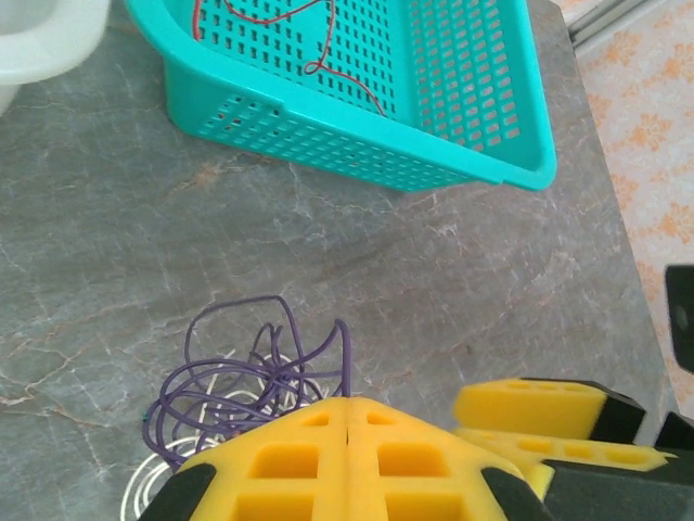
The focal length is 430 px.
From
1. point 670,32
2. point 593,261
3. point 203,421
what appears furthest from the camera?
point 670,32

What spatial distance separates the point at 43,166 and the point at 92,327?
0.277 feet

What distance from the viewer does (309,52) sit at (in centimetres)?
32.6

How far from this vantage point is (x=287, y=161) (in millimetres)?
294

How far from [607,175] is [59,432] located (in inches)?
25.80

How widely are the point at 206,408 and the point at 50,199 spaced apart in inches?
5.17

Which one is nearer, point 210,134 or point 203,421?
point 203,421

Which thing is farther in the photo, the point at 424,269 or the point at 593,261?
the point at 593,261

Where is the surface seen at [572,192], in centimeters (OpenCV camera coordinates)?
(27.6, -8.3, 50.8)

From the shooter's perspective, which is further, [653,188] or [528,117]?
[653,188]

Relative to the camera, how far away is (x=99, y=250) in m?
0.22

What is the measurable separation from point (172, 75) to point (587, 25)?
72.1cm

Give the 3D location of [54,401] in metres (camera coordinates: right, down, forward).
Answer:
(-0.130, 0.063, 0.191)

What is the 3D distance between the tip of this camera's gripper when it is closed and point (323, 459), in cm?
2.7

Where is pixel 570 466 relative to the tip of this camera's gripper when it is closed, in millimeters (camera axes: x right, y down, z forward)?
(62, 22, 24)

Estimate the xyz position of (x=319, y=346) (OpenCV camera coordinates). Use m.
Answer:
(-0.014, 0.054, 0.271)

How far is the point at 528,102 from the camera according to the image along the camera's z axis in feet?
0.96

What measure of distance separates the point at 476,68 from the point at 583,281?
0.911 feet

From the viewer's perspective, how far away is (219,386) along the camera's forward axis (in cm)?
23.2

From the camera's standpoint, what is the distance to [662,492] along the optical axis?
0.11 m

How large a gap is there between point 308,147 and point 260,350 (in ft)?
0.40

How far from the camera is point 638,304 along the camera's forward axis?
52.9 cm

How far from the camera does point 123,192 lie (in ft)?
0.75

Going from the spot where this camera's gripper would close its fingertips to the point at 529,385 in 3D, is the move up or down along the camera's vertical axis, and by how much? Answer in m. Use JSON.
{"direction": "down", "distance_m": 0.023}

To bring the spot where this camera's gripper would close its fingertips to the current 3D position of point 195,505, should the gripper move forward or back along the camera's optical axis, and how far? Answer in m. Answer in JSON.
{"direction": "back", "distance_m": 0.038}

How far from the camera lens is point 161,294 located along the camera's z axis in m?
0.23

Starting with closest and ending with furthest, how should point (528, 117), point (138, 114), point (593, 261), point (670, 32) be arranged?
point (138, 114), point (528, 117), point (593, 261), point (670, 32)
